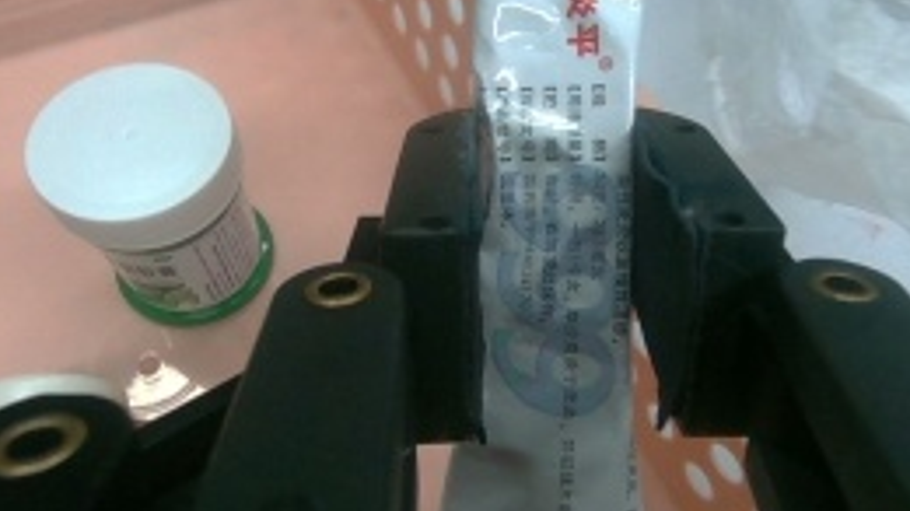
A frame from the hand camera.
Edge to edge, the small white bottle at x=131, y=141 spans 3.5 centimetres.
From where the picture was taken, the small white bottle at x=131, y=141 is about 15.4 centimetres away.
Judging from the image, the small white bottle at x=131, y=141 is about 6.3 centimetres long.
